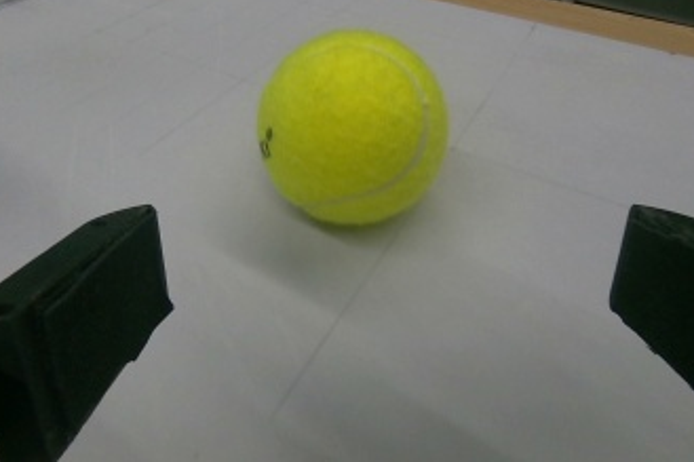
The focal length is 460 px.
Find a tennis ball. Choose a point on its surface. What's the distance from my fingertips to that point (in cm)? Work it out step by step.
Where the fingertips would meet: at (385, 235), depth ≈ 11.2 cm
Tennis ball: at (351, 112), depth ≈ 13.1 cm
Forward = object depth - fingertip depth = 13.1 - 11.2 = 1.9 cm
Right of the fingertips ≈ -0.8 cm
Down from the fingertips ≈ -3.4 cm
Distance = √(forward² + right² + down²) = √(1.9² + (-0.8)² + (-3.4)²) = 4.0 cm
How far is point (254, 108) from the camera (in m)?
0.230
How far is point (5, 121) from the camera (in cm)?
22.2
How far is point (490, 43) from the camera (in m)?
0.280
